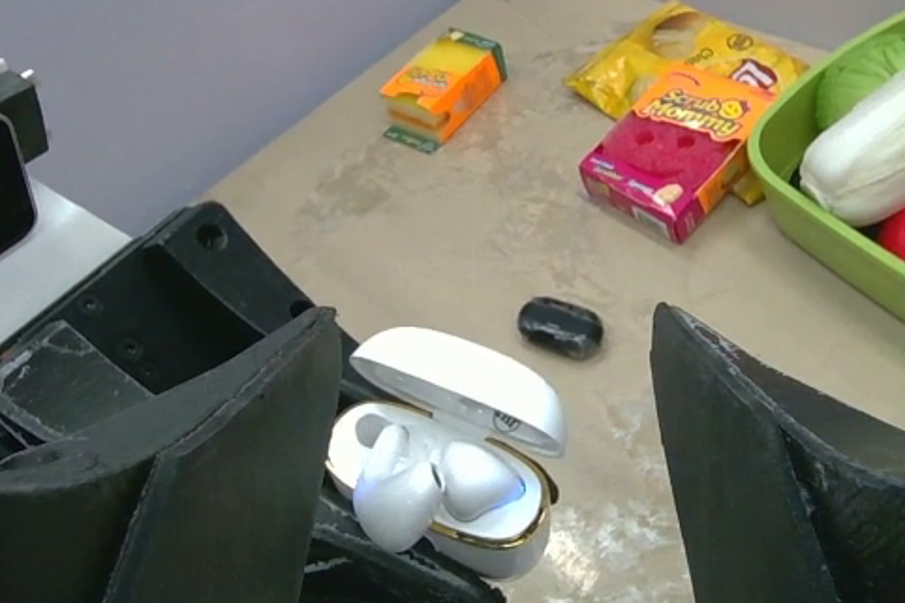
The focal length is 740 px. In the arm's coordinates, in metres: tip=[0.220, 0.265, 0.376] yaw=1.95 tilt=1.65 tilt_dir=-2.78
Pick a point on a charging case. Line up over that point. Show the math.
Charging case: at (457, 389)
Where the gripper would land: (507, 363)
Gap right in the image ~ -0.010 m
Gap up in the image ~ -0.004 m
Image right, in the arm's axes = (cos(yaw), sin(yaw)) = (cos(1.95), sin(1.95)) = (-0.370, 0.929)
Image up, in the arm's axes = (-sin(yaw), cos(yaw)) = (-0.929, -0.370)
Move = gap right * image right + gap up * image up = -0.010 * (-0.370, 0.929) + (-0.004) * (-0.929, -0.370) = (0.007, -0.008) m
New position = tip + move = (0.220, 0.265) + (0.007, -0.008) = (0.227, 0.257) m
Length of the move = sqrt(0.007**2 + (-0.008)**2) = 0.011 m
Lined up before moving (within 0.02 m)? 0.011 < 0.02, so yes
